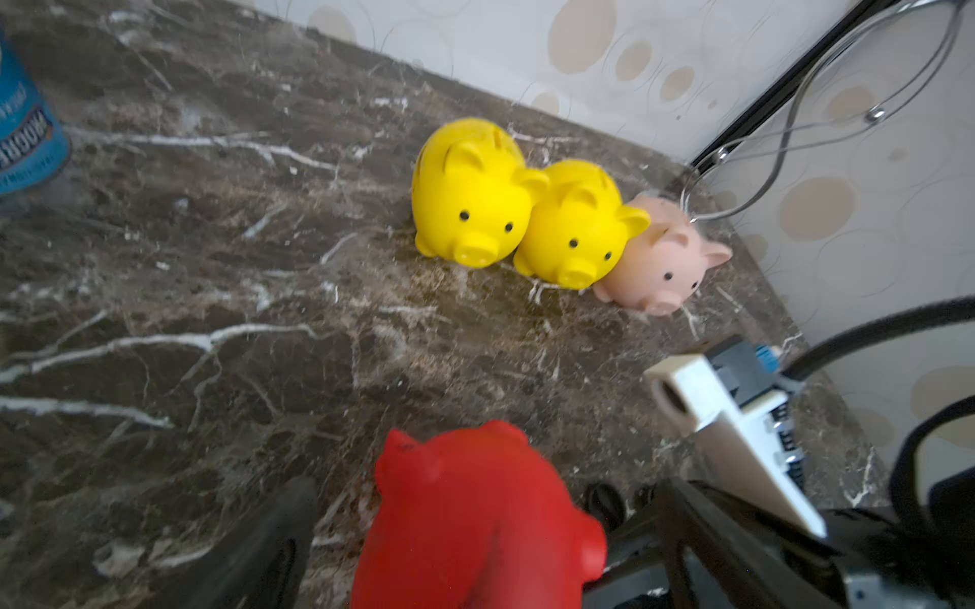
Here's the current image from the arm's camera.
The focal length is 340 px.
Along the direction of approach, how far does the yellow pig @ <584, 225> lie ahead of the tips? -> 22.0 centimetres or so.
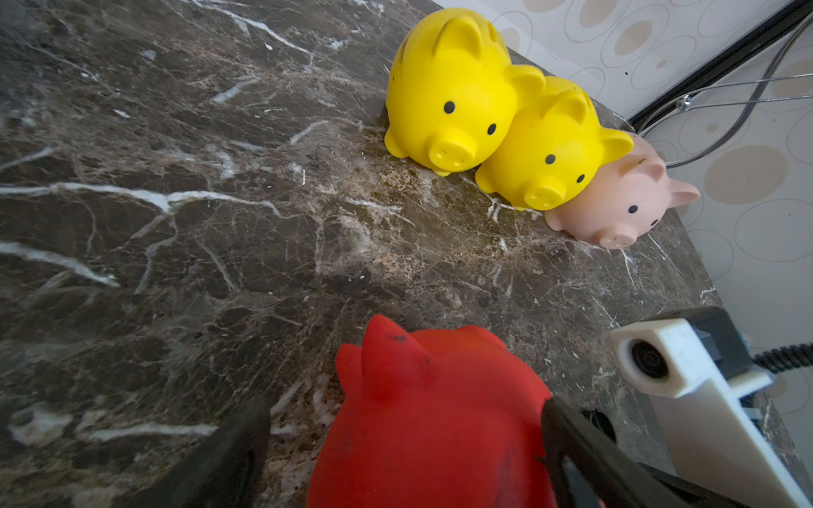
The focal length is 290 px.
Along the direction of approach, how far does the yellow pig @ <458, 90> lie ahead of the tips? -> 15.3 centimetres or so.
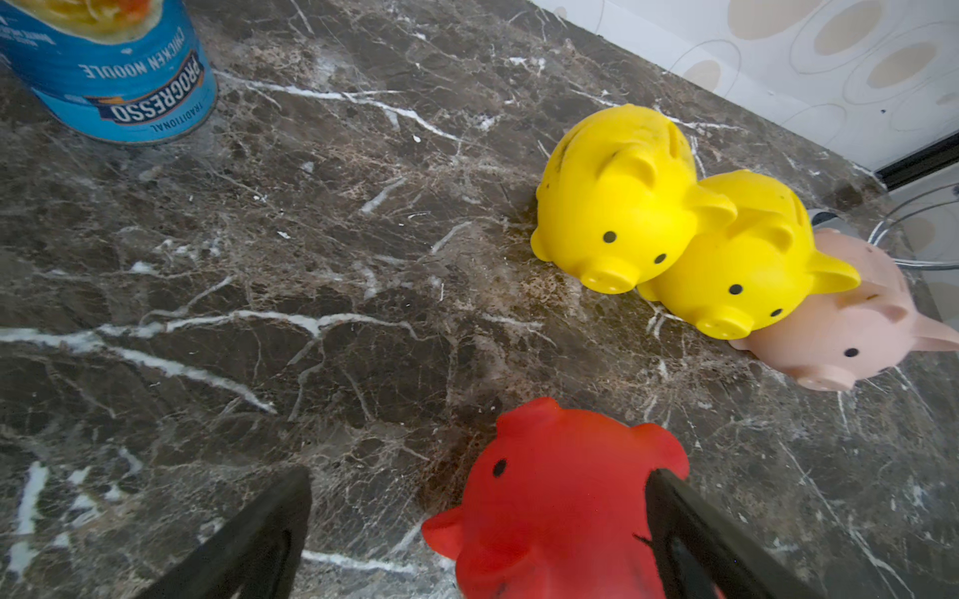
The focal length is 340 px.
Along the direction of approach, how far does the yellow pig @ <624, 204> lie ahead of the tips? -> 13.0 centimetres or so.
